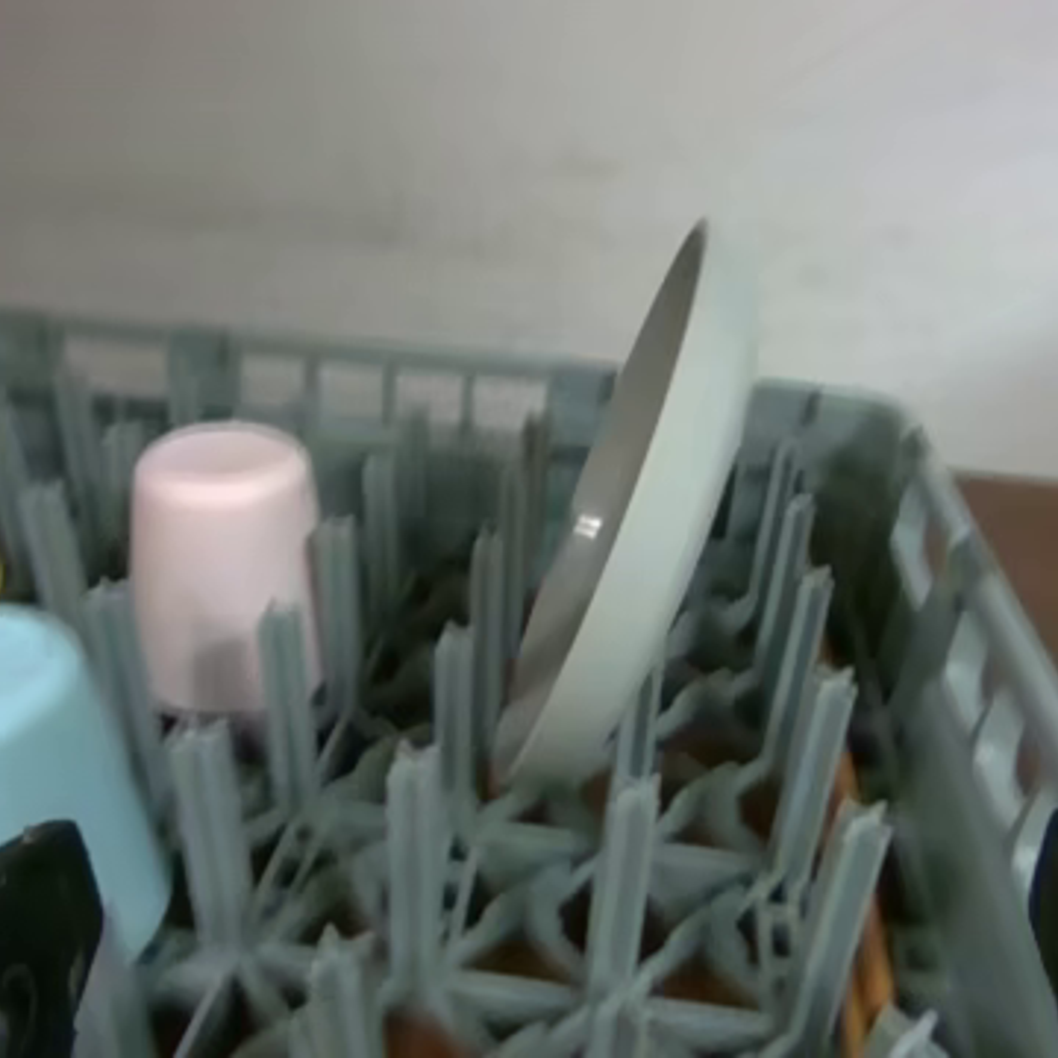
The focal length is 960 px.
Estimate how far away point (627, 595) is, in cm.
21.9
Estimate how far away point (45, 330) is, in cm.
47.4
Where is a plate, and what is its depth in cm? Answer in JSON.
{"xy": [642, 504], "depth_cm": 21.7}
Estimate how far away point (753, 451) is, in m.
0.459
